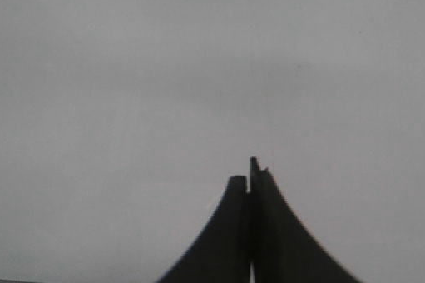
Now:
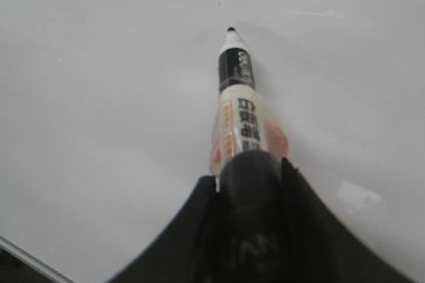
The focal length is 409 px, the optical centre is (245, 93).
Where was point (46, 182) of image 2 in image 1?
out of view
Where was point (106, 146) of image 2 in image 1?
out of view
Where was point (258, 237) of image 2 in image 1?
on the gripper
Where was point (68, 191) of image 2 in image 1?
out of view
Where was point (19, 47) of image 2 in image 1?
out of view
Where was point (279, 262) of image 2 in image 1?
on the gripper
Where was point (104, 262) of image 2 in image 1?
out of view
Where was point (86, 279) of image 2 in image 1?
out of view
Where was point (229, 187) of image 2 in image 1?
on the gripper
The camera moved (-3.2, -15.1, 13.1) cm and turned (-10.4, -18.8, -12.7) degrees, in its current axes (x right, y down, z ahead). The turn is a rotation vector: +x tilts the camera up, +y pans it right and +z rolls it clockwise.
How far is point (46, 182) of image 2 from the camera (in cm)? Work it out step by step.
In image 1: out of view, so can't triangulate
Depth by eye ~ 36.4 cm
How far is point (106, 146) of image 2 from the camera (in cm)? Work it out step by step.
In image 1: out of view, so can't triangulate
Depth by eye ~ 30.7 cm
